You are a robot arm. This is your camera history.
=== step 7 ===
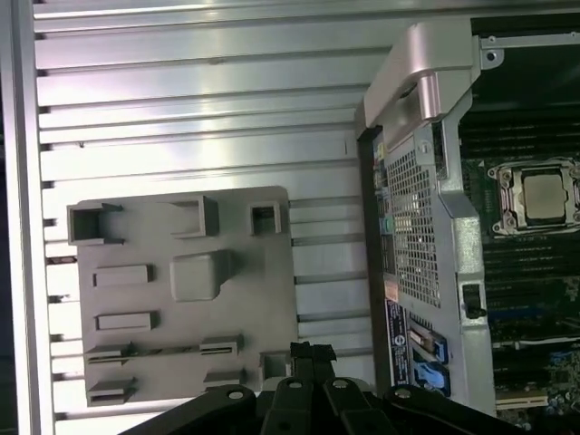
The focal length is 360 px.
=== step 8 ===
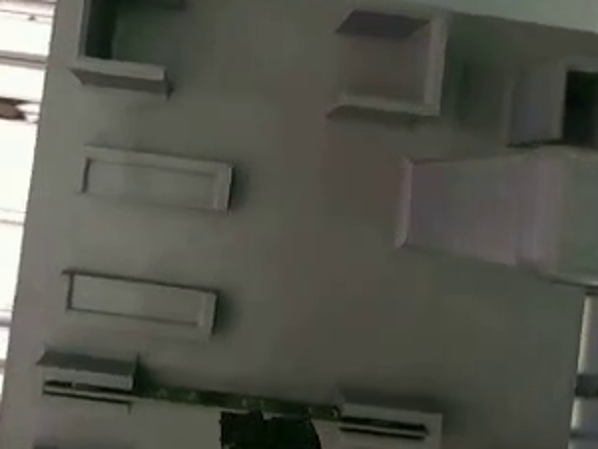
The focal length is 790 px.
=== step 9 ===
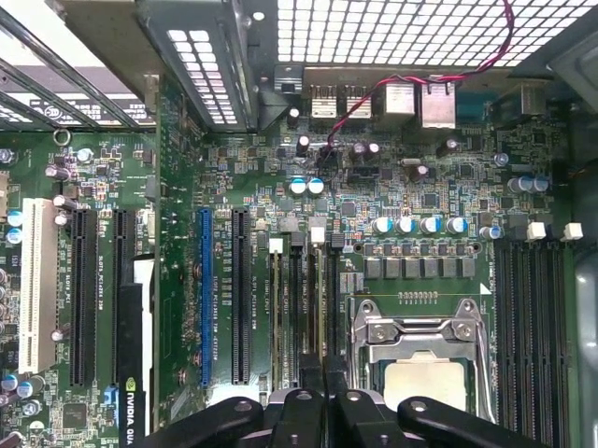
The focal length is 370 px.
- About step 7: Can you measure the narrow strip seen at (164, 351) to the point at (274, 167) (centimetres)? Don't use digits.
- Twenty-two centimetres.
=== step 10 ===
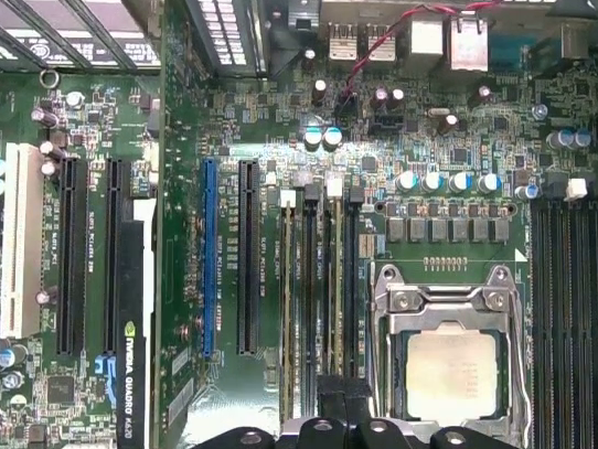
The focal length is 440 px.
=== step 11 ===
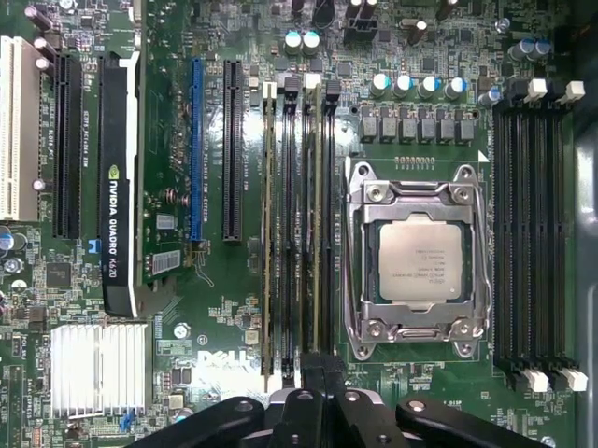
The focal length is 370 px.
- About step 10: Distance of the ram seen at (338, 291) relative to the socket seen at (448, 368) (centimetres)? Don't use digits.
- Six centimetres.
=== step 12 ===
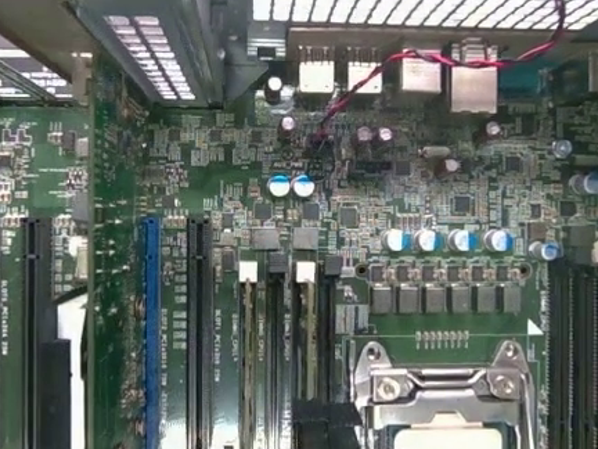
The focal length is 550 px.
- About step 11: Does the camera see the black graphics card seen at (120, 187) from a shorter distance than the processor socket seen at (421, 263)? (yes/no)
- Yes.
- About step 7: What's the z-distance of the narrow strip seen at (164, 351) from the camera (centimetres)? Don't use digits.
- Thirty-six centimetres.
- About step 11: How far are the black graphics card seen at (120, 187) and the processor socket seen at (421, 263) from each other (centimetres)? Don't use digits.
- Fourteen centimetres.
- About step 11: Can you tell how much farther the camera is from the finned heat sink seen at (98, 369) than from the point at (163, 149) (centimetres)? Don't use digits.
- Four centimetres.
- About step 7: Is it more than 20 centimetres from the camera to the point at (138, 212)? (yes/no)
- Yes.
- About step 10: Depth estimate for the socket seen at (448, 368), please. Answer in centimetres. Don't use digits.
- Twenty centimetres.
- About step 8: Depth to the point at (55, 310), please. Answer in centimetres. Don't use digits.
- Twenty-nine centimetres.
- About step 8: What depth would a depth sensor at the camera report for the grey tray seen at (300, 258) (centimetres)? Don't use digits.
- Thirty centimetres.
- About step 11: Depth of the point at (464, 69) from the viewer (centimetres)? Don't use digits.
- Twenty centimetres.
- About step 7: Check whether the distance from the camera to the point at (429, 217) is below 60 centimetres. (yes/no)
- Yes.
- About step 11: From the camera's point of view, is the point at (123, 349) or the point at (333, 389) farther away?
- The point at (123, 349).
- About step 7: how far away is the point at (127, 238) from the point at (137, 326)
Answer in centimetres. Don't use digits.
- Nine centimetres.
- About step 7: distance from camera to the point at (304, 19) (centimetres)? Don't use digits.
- Thirty-eight centimetres.
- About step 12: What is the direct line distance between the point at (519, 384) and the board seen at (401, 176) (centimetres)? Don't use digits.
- Nine centimetres.
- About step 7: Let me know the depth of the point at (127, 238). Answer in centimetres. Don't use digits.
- Thirty-six centimetres.
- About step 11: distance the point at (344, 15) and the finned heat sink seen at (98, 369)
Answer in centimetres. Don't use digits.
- Twenty-two centimetres.
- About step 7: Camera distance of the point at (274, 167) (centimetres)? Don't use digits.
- Thirty-eight centimetres.
